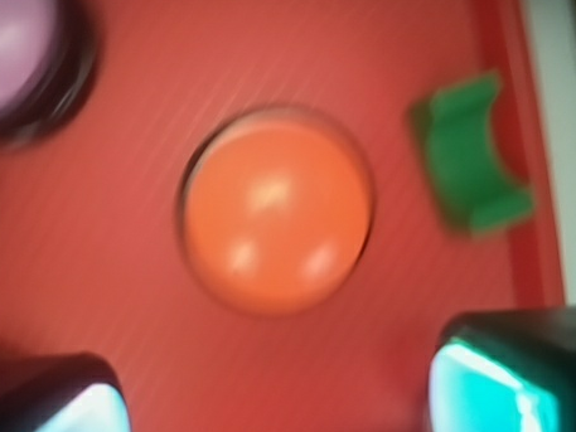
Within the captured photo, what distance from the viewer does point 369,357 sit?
0.665 feet

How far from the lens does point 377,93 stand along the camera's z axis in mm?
195

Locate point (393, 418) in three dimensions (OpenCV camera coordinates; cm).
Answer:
(5.4, 10.3, 20.6)

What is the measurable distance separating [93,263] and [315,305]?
106 millimetres

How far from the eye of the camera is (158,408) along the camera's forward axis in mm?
197

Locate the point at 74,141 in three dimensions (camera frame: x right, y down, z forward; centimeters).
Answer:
(-9.7, -3.4, 18.7)

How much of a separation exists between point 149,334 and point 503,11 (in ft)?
0.717

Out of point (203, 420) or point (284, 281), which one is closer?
point (284, 281)

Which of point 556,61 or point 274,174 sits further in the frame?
point 556,61

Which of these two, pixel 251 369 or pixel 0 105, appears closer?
pixel 0 105

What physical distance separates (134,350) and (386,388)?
0.125 meters

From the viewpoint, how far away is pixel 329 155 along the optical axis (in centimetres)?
16.3

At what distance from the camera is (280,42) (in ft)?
0.628

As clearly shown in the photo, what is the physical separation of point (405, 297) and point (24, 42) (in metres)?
0.198

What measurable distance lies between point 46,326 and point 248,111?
14.0cm

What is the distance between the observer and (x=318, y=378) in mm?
202

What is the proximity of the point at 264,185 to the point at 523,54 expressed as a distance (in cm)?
12.8

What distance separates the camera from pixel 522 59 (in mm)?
179

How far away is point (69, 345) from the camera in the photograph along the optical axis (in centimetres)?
19.2

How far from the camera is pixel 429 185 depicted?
0.197 meters

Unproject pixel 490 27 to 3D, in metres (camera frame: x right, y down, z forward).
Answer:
(0.092, -0.086, 0.187)
